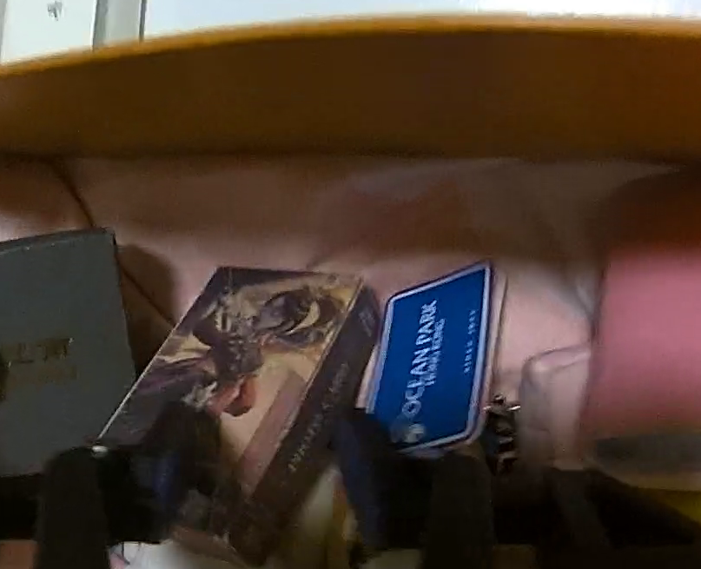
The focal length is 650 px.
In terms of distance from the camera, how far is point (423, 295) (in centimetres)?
18.6

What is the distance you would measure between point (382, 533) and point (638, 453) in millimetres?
59

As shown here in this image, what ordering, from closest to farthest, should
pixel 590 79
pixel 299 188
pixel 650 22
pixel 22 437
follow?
pixel 650 22 < pixel 590 79 < pixel 22 437 < pixel 299 188

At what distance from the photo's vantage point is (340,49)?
9.2 centimetres

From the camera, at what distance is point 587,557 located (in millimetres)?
67

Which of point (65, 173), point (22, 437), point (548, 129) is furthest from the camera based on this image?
point (65, 173)

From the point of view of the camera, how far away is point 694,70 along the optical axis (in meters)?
0.084

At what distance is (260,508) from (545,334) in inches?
3.84

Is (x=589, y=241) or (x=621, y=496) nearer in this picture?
(x=621, y=496)

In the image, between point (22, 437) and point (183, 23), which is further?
point (183, 23)

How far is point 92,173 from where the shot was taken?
0.743ft

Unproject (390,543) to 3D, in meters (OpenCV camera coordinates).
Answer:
(0.007, 0.040, 0.096)

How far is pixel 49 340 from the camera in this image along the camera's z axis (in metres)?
0.173

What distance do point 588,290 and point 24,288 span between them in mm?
165

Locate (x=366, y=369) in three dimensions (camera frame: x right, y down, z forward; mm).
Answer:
(4, 23, 174)

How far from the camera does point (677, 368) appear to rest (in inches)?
4.89

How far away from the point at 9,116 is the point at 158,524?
0.110 metres

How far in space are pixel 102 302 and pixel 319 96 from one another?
0.321 feet

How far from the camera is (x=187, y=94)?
12.4 cm

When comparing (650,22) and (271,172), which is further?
(271,172)

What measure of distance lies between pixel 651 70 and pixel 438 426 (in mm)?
98

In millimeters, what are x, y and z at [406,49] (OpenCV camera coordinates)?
(9, -34, 90)

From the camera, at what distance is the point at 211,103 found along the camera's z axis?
13.3cm
